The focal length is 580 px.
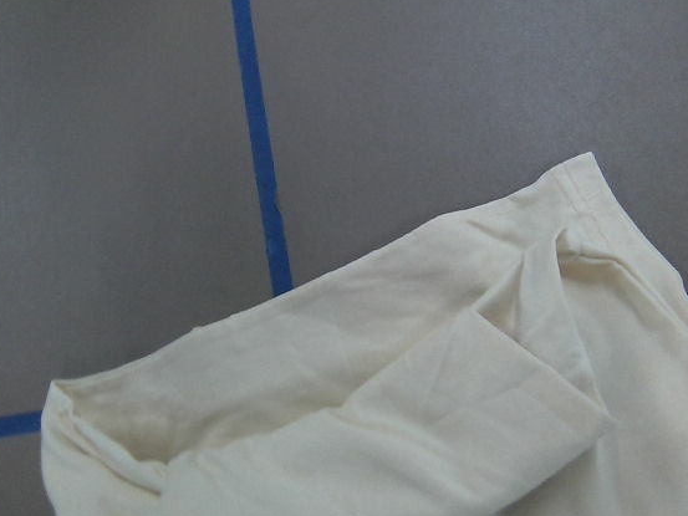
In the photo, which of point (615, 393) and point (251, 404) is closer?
point (615, 393)

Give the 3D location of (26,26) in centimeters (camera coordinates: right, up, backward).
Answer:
(-18.5, 13.5, -34.4)

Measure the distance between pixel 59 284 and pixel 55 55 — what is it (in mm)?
136

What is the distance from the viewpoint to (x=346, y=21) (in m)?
0.298

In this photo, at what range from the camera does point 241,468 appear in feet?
0.755

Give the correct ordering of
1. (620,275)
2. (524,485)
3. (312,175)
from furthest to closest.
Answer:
(312,175), (620,275), (524,485)

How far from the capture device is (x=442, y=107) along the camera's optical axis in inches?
10.79

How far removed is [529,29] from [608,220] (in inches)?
4.03

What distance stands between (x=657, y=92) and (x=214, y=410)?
9.47 inches

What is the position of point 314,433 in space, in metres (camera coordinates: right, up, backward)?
(-0.012, -0.070, -0.229)

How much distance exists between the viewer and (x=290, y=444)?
0.755 ft

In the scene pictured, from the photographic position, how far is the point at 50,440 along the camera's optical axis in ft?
0.835

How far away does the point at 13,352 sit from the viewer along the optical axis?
0.289 m

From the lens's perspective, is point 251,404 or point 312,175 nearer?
point 251,404

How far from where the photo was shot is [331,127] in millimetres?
284

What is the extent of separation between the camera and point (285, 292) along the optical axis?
0.267m

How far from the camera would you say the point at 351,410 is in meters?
0.229

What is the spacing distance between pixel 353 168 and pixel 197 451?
0.145m

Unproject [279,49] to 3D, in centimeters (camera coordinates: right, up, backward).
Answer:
(-3.4, 10.9, -30.2)

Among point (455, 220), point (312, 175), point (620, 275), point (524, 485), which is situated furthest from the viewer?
point (312, 175)

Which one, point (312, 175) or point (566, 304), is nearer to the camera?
point (566, 304)

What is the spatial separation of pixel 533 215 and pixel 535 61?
3.05 inches

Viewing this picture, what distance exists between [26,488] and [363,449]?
0.544 feet
